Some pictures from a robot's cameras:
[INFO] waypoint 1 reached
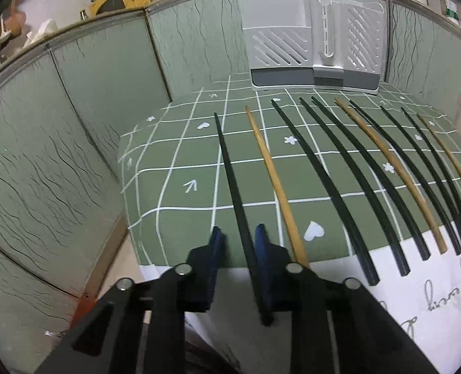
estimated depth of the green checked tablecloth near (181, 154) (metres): 0.201
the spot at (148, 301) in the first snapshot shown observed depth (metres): 0.064
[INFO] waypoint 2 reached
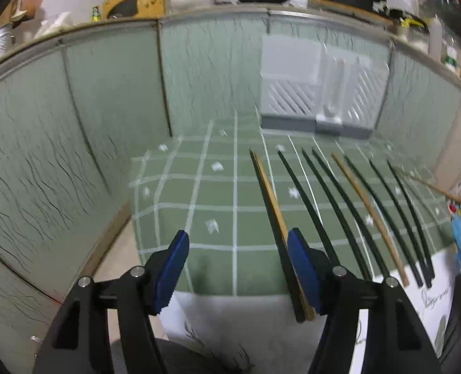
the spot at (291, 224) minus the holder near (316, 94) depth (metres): -0.079
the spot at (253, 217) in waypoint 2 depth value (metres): 0.208
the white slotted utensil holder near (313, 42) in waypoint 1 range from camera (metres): 0.215
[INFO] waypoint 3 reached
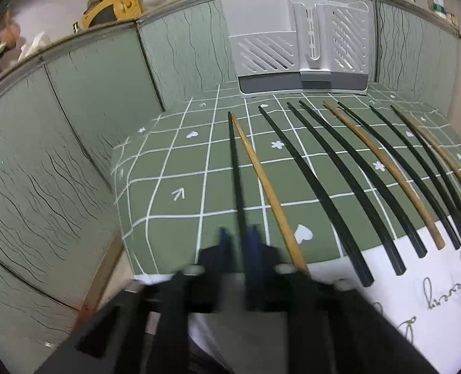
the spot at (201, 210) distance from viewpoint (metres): 0.152
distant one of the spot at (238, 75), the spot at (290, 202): spot at (238, 75)
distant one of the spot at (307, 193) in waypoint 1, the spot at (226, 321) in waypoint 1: spot at (307, 193) in waypoint 1
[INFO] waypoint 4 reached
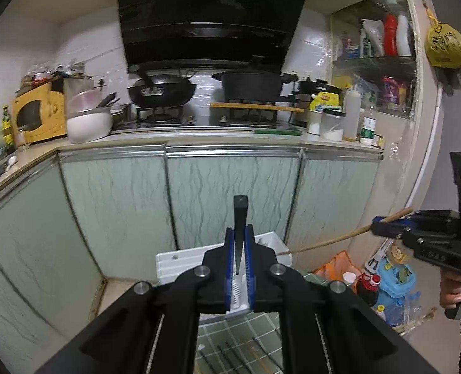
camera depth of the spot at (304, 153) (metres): 0.616
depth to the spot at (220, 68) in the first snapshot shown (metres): 0.647
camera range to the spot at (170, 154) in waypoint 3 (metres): 0.215
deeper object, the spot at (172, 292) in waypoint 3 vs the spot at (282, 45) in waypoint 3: spot at (282, 45) in waypoint 3
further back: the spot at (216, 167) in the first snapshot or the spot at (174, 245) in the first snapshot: spot at (216, 167) in the first snapshot
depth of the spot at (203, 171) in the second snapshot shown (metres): 0.262
